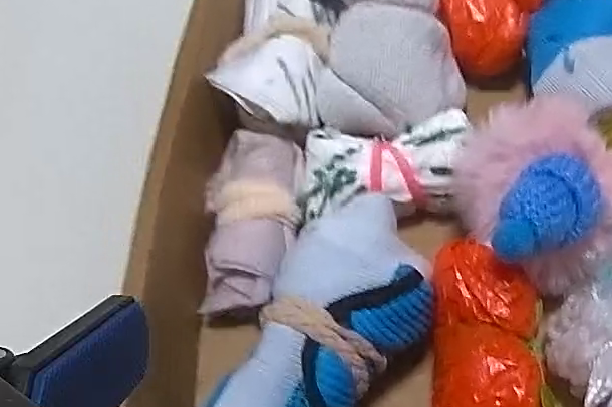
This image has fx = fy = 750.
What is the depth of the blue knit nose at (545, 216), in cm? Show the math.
Real span ≈ 2.7 cm
Edge pixels: (528, 165), (556, 248)
Span in pixels = √((556 − 528)² + (248 − 165)²) = 88 px
Depth = focal length × real span ÷ span in pixels = 750 × 2.7 ÷ 88 = 23.0 cm
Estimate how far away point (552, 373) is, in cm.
23.5
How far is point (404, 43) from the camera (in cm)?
27.4
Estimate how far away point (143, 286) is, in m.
0.214
